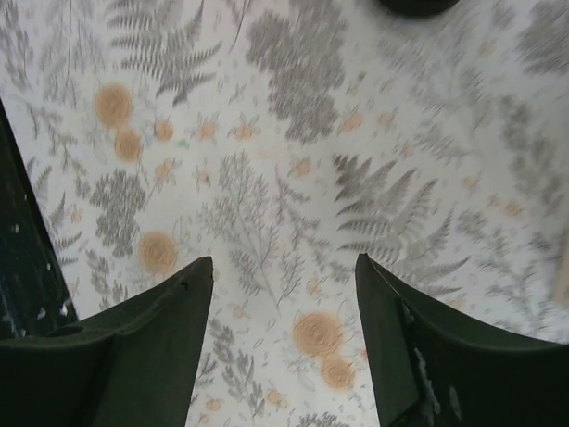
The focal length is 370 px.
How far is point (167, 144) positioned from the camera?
343mm

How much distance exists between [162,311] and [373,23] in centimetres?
30.1

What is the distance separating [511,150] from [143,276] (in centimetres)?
35.1

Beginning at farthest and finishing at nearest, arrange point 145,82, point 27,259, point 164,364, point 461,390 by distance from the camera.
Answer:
1. point 27,259
2. point 145,82
3. point 164,364
4. point 461,390

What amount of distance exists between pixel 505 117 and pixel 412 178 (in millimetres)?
88

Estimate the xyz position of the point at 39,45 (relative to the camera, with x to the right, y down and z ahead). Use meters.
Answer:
(-0.239, -0.163, 0.355)

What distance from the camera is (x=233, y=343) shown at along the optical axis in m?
0.349

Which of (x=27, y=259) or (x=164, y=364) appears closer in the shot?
(x=164, y=364)

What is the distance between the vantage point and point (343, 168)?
319mm

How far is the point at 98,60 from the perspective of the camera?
1.138 feet

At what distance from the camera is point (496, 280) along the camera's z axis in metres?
0.306

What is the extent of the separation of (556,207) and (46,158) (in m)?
0.470

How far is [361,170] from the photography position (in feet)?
1.038

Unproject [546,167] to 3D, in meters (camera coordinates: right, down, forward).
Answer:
(0.213, -0.038, 0.292)

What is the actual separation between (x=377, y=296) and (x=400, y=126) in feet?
0.745

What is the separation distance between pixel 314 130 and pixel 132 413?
0.907ft

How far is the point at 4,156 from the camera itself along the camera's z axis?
0.373 m

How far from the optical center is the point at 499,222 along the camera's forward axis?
0.302 meters

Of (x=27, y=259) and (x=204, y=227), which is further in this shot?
(x=27, y=259)

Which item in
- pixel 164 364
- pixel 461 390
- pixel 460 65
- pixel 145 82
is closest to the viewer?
pixel 461 390

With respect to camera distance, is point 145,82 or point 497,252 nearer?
point 497,252

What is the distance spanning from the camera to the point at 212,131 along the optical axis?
0.335 m

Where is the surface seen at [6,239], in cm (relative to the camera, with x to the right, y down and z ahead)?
(-29.3, 2.7, 38.2)
